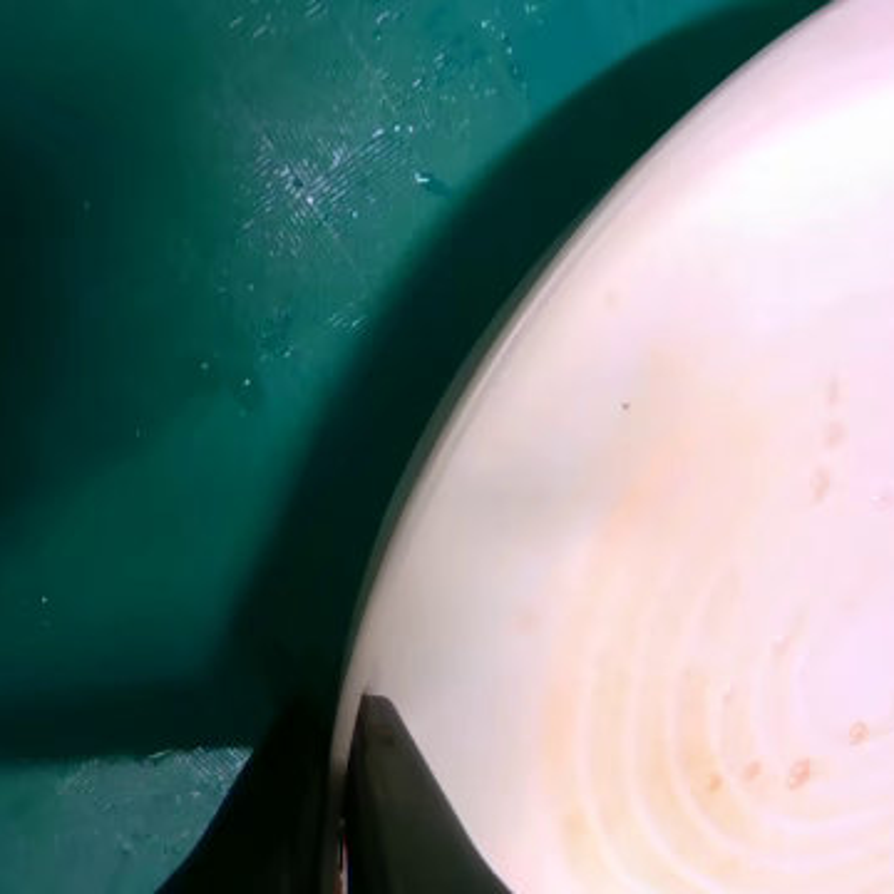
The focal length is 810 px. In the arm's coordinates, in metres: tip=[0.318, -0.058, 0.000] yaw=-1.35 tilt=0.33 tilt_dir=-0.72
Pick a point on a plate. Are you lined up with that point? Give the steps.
Plate: at (783, 547)
Going straight down, the gripper lands at: (319, 712)
Error right in the image ≈ 0.066 m
Error up in the image ≈ 0.016 m
Image right, in the arm's axes = (cos(yaw), sin(yaw)) = (cos(-1.35), sin(-1.35)) = (0.219, -0.976)
Image up, in the arm's axes = (-sin(yaw), cos(yaw)) = (0.976, 0.219)
Move = error right × image right + error up × image up = 0.066 × (0.219, -0.976) + 0.016 × (0.976, 0.219) = (0.030, -0.061) m
New position = tip + move = (0.318, -0.058) + (0.030, -0.061) = (0.348, -0.119) m
Length of the move = √(0.030² + (-0.061)²) = 0.068 m
Lined up (within 0.02 m)? 0.068 ≥ 0.02, so no
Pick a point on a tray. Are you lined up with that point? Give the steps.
Tray: at (731, 473)
Going straight down, the gripper lands at: (319, 712)
Error right in the image ≈ 0.055 m
Error up in the image ≈ 0.028 m
Image right, in the arm's axes = (cos(yaw), sin(yaw)) = (cos(-1.35), sin(-1.35)) = (0.219, -0.976)
Image up, in the arm's axes = (-sin(yaw), cos(yaw)) = (0.976, 0.219)
Move = error right × image right + error up × image up = 0.055 × (0.219, -0.976) + 0.028 × (0.976, 0.219) = (0.039, -0.048) m
New position = tip + move = (0.318, -0.058) + (0.039, -0.048) = (0.357, -0.106) m
Length of the move = √(0.039² + (-0.048)²) = 0.062 m
Lined up (within 0.02 m)? 0.062 ≥ 0.02, so no
